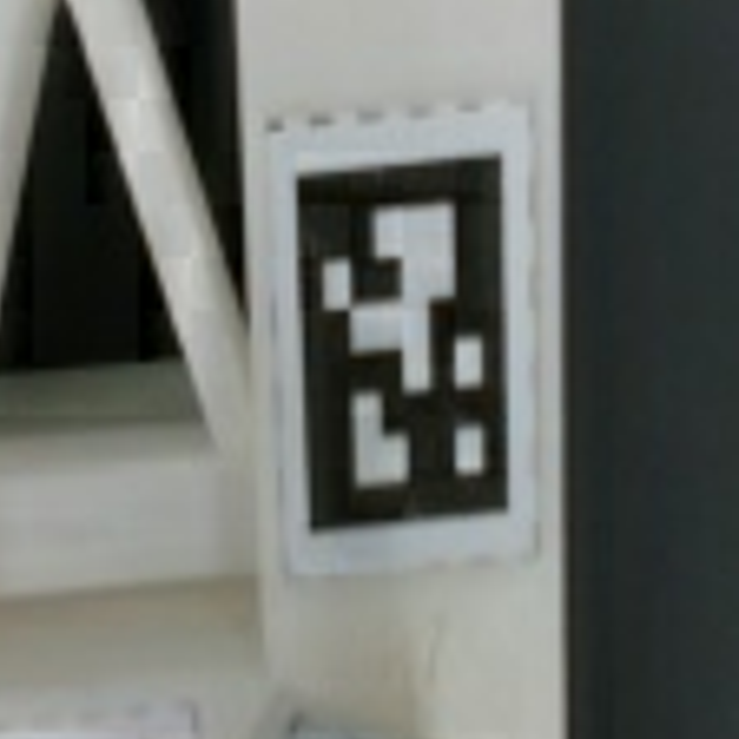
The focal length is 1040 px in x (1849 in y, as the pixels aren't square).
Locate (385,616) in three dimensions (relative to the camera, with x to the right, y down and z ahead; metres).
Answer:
(0.002, 0.014, 0.104)

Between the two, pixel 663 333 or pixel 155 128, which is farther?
pixel 663 333

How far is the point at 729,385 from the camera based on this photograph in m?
0.20

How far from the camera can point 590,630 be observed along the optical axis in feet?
0.68

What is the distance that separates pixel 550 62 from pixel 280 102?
26mm

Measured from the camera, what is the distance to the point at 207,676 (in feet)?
0.34

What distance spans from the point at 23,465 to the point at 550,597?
0.06m

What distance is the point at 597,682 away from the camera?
0.686 feet

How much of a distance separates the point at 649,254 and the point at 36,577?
0.13m

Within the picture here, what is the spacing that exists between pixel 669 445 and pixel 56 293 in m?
0.12

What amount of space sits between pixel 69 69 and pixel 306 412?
11.1cm

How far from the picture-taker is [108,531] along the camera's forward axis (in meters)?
0.11

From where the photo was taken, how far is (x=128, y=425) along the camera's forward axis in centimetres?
11.3

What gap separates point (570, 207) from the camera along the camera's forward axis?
0.653 feet

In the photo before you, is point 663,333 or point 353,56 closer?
point 353,56

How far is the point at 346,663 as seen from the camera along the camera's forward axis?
104 mm

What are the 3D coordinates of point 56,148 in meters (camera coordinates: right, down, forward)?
(-0.059, -0.023, 0.196)

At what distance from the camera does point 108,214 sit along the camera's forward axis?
198 mm

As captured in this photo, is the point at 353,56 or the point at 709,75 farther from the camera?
the point at 709,75

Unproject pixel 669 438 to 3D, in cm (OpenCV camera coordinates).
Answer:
(5.9, 0.8, 20.4)
